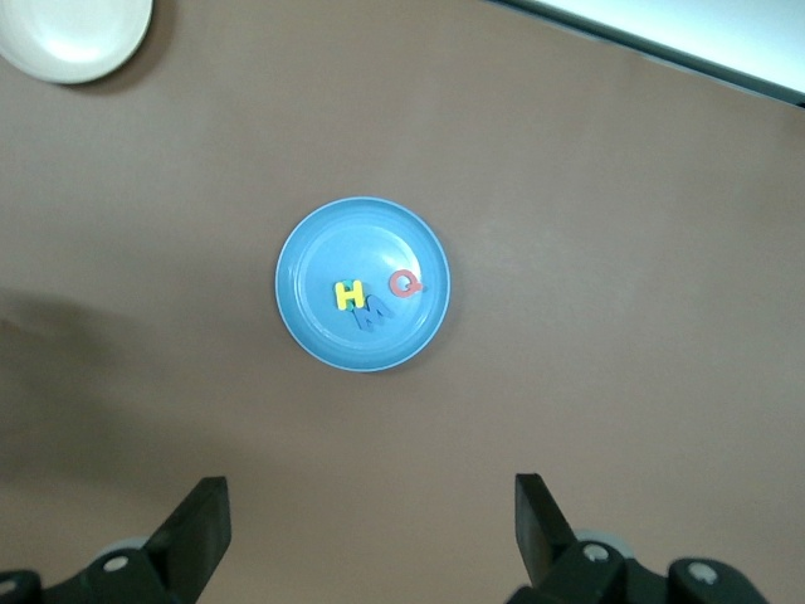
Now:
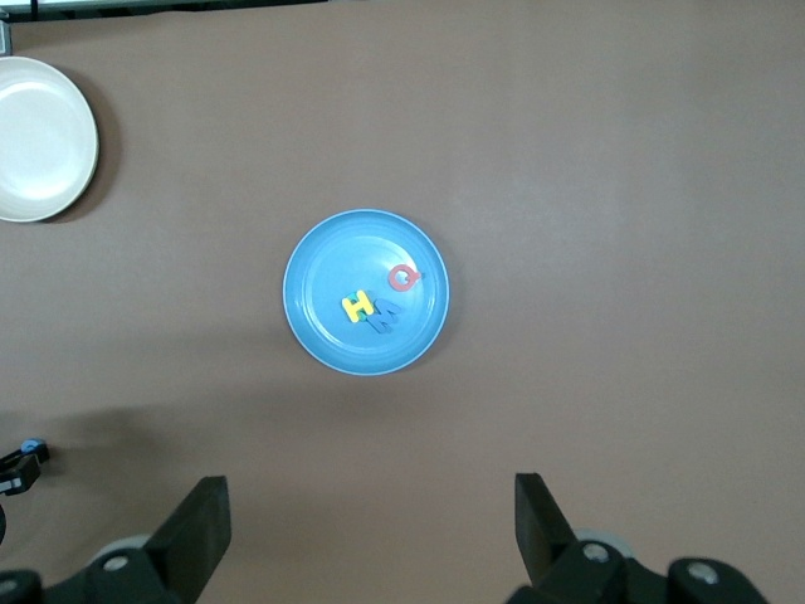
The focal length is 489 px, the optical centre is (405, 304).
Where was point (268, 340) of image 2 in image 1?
[247, 293]
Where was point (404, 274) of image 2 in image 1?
[406, 281]
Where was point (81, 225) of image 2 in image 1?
[97, 104]
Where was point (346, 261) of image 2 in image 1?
[355, 246]
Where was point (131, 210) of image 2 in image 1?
[156, 110]
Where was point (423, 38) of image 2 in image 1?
[514, 57]
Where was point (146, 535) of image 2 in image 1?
[49, 440]
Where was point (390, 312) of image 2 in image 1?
[379, 313]
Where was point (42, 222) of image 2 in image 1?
[57, 84]
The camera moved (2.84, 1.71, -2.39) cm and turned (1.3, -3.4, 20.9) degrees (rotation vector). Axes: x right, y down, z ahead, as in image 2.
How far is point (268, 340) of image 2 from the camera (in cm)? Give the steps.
Same point in image 1: (247, 293)
Lens distortion: small
Corrected for the turn = (247, 293) rotated by (-1.3, 3.4, -20.9) degrees = (286, 355)
Disparity in x = 286 - 268 = 18 px
Pixels from centre = 286 - 405 = -119 px
Depth = (focal length × move right - pixels from centre × move ahead) / disparity = (489 × 2.84 - (-119) × (-2.39)) / 18 = (1388.76 - 284.41) / 18 = 1104.35 / 18 = 61.4 cm
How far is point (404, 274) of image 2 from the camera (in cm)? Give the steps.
Same point in image 1: (406, 281)
Lens distortion: small
Corrected for the turn = (406, 281) rotated by (-1.3, 3.4, -20.9) degrees = (428, 288)
Disparity in x = 428 - 404 = 24 px
Pixels from centre = 428 - 405 = 23 px
Depth = (focal length × move right - pixels from centre × move ahead) / disparity = (489 × 2.84 - 23 × (-2.39)) / 24 = (1388.76 - (-54.97)) / 24 = 1443.73 / 24 = 60.2 cm
